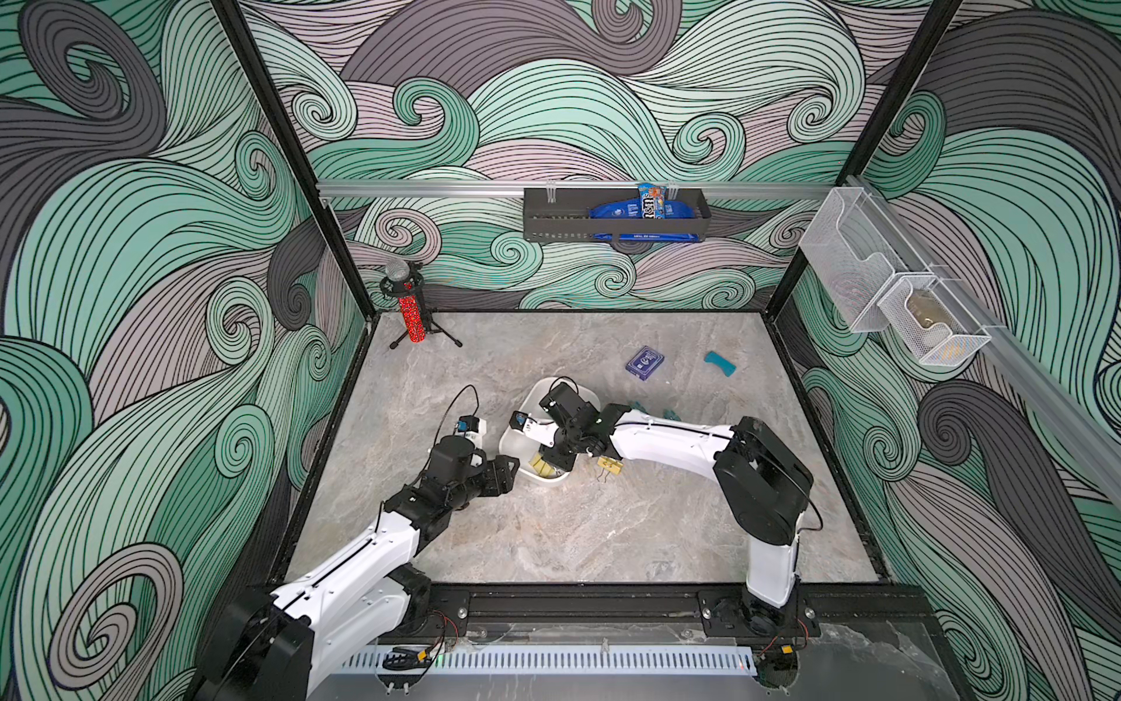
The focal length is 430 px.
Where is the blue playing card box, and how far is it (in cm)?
(643, 364), 109.0 cm
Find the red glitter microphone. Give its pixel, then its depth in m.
(414, 324), 1.042 m
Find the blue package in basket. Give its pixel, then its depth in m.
(653, 203), 0.918 m
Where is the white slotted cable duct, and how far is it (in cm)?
(714, 661), 71.1 cm
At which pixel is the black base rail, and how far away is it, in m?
(710, 614), 0.741 m
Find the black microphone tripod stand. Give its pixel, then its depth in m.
(411, 287), 0.955 m
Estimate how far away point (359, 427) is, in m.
1.004
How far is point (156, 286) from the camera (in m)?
0.604
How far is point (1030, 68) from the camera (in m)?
0.594
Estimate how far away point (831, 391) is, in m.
1.029
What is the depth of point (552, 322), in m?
1.215
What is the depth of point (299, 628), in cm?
41.6
